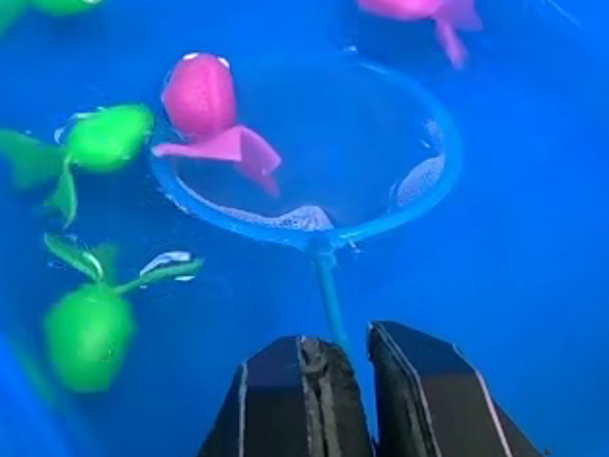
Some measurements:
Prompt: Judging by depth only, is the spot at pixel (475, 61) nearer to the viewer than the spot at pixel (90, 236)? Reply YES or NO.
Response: NO

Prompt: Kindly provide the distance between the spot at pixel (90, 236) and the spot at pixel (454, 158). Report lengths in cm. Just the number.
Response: 9.0

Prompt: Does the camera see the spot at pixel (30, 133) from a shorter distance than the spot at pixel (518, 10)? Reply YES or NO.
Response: YES

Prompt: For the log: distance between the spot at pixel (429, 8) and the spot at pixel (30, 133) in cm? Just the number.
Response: 11.0

